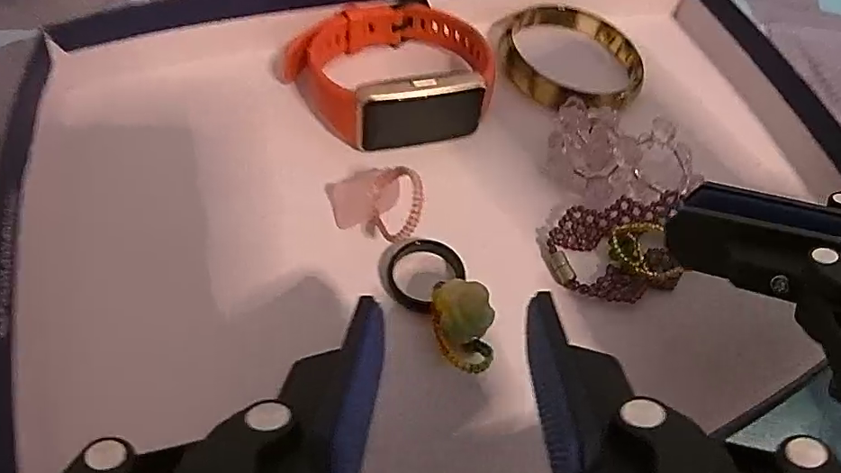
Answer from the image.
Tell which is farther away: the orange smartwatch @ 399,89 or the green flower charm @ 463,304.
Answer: The orange smartwatch.
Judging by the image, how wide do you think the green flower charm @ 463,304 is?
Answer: About 1.4cm.
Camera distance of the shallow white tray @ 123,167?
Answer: About 16.1cm.
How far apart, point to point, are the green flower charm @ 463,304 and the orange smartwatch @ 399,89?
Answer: About 6.9cm.
